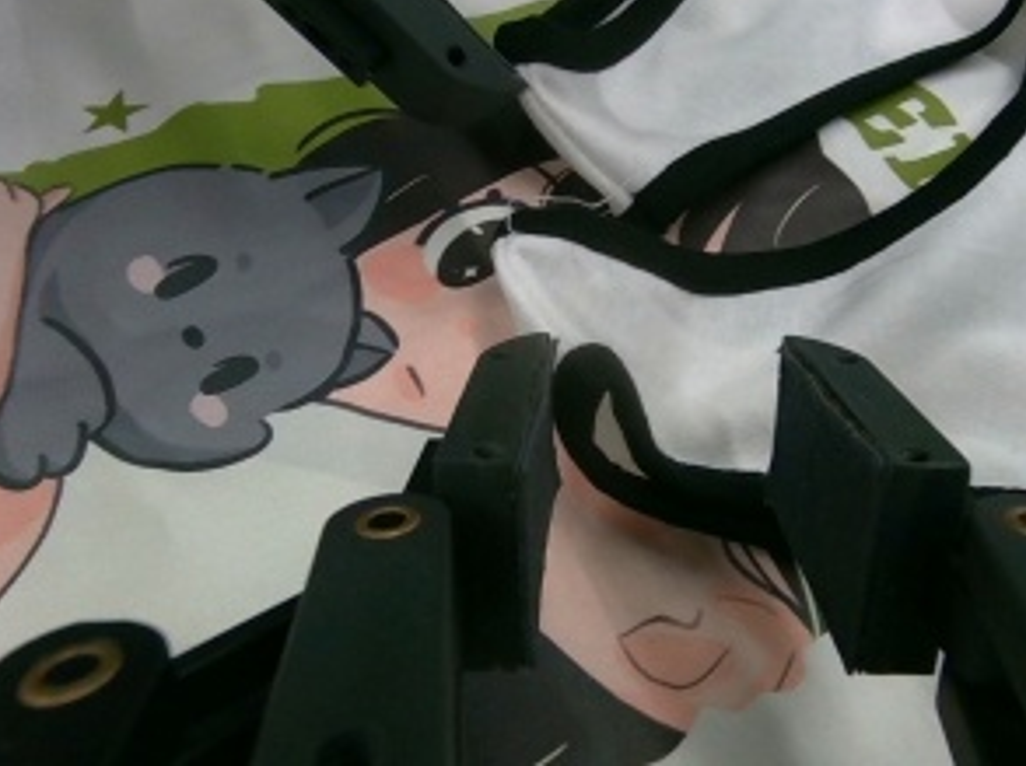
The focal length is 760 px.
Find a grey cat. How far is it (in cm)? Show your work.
Location: (194, 323)
Edges: (15, 337), (359, 298)
Span in pixels = sqrt((359 - 15)**2 + (337 - 298)**2) = 346 px
Real span ~ 6.2 cm
Distance from the camera = focal length * real span / span in pixels = 760 * 6.2 / 346 = 13.6 cm
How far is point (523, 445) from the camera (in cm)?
7.3
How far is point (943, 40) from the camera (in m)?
0.182
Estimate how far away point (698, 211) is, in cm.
15.2
